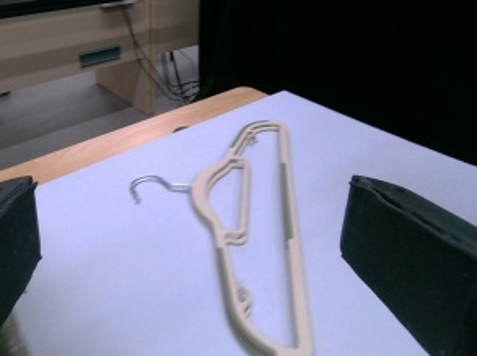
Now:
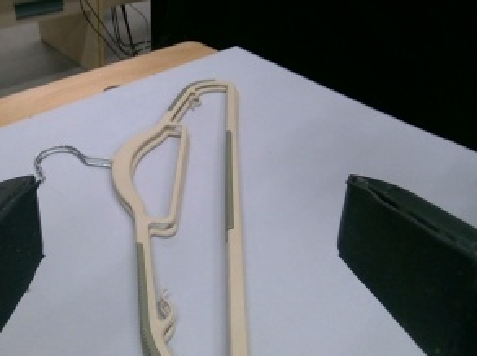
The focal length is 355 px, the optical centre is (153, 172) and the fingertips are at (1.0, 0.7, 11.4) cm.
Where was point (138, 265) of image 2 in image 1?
[219, 264]
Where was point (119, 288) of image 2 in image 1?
[206, 280]
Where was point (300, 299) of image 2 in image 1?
[351, 292]
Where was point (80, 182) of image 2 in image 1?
[167, 204]
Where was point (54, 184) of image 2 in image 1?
[146, 205]
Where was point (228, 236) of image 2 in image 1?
[289, 244]
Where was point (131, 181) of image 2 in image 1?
[207, 202]
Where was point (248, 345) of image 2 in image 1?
[310, 322]
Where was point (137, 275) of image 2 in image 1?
[219, 271]
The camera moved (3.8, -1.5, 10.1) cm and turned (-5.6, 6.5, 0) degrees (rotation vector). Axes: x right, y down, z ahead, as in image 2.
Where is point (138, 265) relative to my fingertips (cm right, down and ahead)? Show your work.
In image 1: (219, 264)
Lens distortion: small
Without the rotation = (219, 264) rotated by (5.6, -6.5, 0) degrees = (177, 227)
Disparity in x = 177 - 138 = 39 px
Pixels from centre = 177 - 153 = 24 px
Depth = (focal length * move right - pixels from centre * move ahead) / disparity = (355 * 3.8 - 24 * 10.1) / 39 = (1349 - 242.4) / 39 = 1106.6 / 39 = 28.4 cm
Right of the camera = (x - centre x) * depth / focal length = (138 - 153) * 28.4 / 355 = -1.2 cm
Down from the camera = (y - centre y) * depth / focal length = (265 - 172) * 28.4 / 355 = 7.4 cm
From the fingertips = (right, down, depth) - fingertips = (-1.2, 7.4, 28.4) - (1.0, 0.7, 11.4) = (-2.2, 6.7, 17.0) cm
Is that point where the fingertips would close? no
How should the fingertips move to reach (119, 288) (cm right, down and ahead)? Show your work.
In image 1: (206, 280)
Lens distortion: small
Without the rotation = (206, 280) rotated by (5.6, -6.5, 0) degrees = (165, 242)
Disparity in x = 165 - 119 = 46 px
Pixels from centre = 165 - 153 = 12 px
Depth = (focal length * move right - pixels from centre * move ahead) / disparity = (355 * 3.8 - 12 * 10.1) / 46 = (1349 - 121.2) / 46 = 1227.8 / 46 = 26.7 cm
Right of the camera = (x - centre x) * depth / focal length = (119 - 153) * 26.7 / 355 = -2.6 cm
Down from the camera = (y - centre y) * depth / focal length = (288 - 172) * 26.7 / 355 = 8.7 cm
From the fingertips = (right, down, depth) - fingertips = (-2.6, 8.7, 26.7) - (1.0, 0.7, 11.4) = (-3.6, 8.0, 15.3) cm
Is that point where the fingertips would close? no
